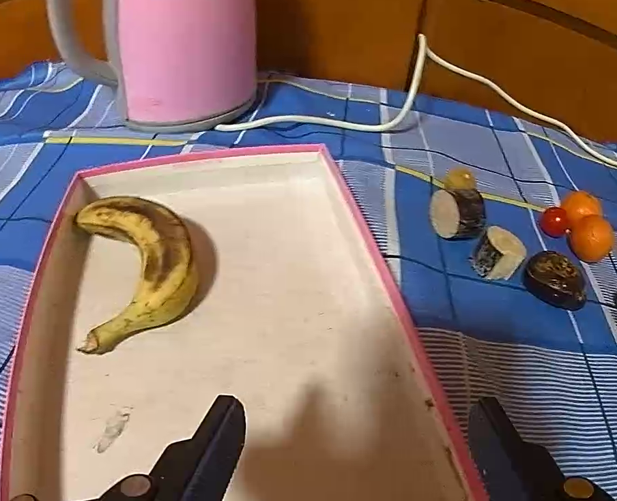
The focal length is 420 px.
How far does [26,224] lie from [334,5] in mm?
410

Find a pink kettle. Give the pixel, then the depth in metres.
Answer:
[185,1], 0.290 metres

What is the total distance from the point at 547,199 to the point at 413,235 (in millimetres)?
174

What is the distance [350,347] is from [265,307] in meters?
0.05

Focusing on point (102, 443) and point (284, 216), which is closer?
point (102, 443)

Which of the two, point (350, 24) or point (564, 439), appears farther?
point (350, 24)

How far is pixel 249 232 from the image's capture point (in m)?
0.27

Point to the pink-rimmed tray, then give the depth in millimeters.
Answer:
(365,242), 231 millimeters

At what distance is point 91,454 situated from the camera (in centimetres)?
15.5

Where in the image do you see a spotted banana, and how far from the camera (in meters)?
[161, 260], 0.215 meters

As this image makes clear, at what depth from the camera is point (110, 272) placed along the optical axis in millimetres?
238

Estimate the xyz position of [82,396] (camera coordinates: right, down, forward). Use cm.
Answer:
(-11.3, 6.8, 17.6)

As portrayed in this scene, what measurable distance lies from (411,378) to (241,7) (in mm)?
331

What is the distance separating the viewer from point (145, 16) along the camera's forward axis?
0.950 feet

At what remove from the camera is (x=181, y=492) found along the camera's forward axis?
0.226ft

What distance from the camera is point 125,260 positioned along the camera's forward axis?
0.25 meters

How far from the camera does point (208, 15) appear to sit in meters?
0.31

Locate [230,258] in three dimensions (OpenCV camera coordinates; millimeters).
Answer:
(-47, 5, 251)

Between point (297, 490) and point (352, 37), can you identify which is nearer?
point (297, 490)

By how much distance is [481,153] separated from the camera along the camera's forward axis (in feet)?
1.31
